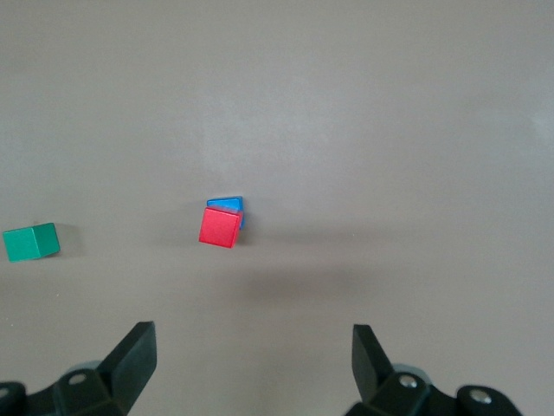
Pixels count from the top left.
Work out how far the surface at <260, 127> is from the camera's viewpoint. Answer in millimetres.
546

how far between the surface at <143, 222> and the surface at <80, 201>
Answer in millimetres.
110

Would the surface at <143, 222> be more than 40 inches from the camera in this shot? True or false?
false

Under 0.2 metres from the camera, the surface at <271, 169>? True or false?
false

